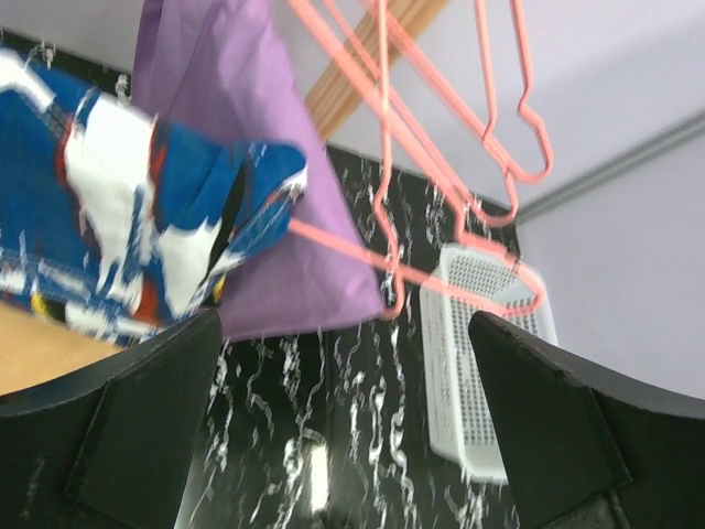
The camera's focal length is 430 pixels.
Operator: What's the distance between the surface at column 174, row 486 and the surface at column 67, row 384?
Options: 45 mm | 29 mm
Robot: 45 mm
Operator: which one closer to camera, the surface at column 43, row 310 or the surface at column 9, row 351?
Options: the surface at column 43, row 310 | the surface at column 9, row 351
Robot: the surface at column 43, row 310
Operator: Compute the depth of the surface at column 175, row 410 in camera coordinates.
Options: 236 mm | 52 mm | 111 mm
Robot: 111 mm
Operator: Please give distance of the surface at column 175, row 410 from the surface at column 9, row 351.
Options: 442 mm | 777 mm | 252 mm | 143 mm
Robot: 442 mm
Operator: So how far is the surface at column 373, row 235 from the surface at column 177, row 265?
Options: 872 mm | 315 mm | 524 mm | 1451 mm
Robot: 524 mm
